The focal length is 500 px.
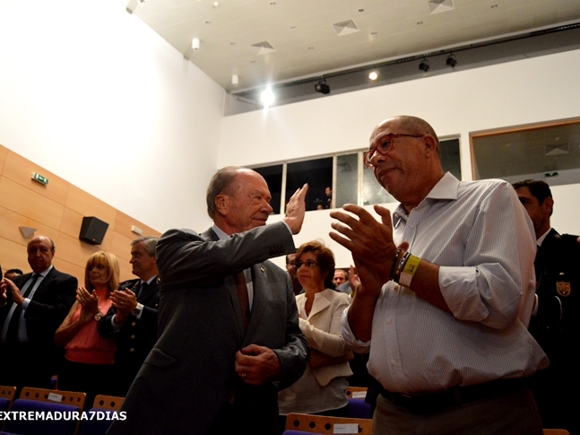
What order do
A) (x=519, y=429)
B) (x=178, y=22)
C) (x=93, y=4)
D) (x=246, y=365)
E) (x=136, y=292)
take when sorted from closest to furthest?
(x=519, y=429)
(x=246, y=365)
(x=136, y=292)
(x=93, y=4)
(x=178, y=22)

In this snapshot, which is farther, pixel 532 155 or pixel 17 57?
pixel 532 155

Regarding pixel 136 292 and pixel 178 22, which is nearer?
pixel 136 292

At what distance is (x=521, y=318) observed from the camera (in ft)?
4.59

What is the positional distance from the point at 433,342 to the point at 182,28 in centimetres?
862

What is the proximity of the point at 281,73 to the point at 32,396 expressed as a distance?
8.39 m

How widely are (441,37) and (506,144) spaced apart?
7.71 feet

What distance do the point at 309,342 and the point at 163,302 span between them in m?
1.04

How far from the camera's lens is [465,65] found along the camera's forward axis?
361 inches

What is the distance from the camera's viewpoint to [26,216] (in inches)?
231

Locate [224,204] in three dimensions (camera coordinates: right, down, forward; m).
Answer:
(-0.26, -0.05, 1.98)

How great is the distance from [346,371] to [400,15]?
7.20 meters

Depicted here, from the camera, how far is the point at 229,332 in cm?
164

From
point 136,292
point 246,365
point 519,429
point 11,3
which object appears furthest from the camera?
point 11,3

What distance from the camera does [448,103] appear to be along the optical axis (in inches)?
330

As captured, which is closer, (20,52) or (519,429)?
(519,429)

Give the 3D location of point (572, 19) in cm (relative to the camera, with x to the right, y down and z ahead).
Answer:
(468, -329, 835)

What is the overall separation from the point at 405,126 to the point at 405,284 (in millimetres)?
596

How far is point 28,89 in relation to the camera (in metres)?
6.03

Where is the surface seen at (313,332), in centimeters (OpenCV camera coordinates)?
(12, 60, 258)

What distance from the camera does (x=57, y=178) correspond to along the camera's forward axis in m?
6.37

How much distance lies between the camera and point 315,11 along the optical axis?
8.26 meters

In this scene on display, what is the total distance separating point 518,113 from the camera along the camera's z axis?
780cm
